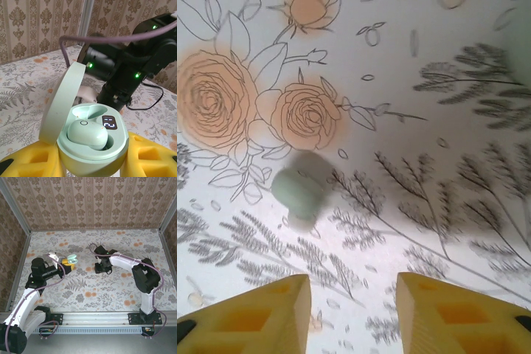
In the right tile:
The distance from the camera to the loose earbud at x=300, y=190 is 4.5 in.
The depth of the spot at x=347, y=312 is 5.2 in.
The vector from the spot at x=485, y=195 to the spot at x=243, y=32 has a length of 4.3 in.
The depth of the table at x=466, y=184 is 4.2 in.
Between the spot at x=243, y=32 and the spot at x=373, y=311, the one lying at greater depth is the spot at x=373, y=311.
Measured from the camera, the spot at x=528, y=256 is 4.3 in away.
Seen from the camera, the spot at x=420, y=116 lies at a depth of 4.1 in.
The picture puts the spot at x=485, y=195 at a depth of 4.2 in.
